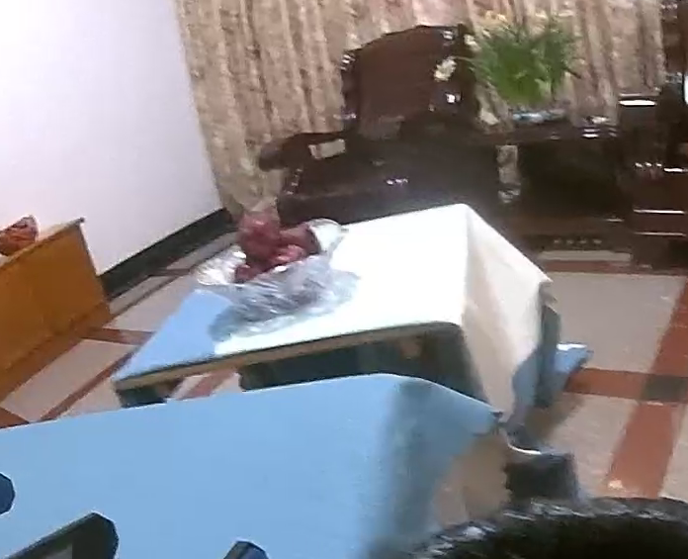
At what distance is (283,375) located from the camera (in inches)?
33.65

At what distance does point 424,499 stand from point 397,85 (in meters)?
2.622

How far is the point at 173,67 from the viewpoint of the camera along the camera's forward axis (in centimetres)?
406.6

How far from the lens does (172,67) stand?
405.4 cm

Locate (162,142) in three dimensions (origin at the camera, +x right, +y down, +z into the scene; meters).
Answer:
(-1.285, -0.947, 4.016)

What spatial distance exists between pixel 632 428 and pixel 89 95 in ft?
11.921

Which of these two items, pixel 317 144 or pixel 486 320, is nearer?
pixel 486 320

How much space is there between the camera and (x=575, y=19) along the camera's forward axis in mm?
2418

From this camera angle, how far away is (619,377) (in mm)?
1359

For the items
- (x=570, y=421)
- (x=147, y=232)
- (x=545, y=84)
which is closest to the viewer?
(x=570, y=421)

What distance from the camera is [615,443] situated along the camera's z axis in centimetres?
114.0

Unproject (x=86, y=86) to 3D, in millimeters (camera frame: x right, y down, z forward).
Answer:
(-1706, -1244, 3522)

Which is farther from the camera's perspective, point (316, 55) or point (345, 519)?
point (316, 55)

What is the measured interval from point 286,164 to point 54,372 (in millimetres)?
1492

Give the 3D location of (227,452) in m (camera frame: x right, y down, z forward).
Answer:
(-0.131, 0.179, 0.632)

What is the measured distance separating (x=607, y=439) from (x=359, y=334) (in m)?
0.679

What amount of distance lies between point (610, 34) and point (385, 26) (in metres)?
1.180

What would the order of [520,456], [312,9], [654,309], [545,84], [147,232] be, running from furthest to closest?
[147,232] > [312,9] > [545,84] > [654,309] > [520,456]

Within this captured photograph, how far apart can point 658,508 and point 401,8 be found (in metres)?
3.015

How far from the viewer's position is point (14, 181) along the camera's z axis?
315.1 cm

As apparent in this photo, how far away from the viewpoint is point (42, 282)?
296.2 centimetres

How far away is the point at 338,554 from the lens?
17.35 inches

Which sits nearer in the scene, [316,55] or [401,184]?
[401,184]
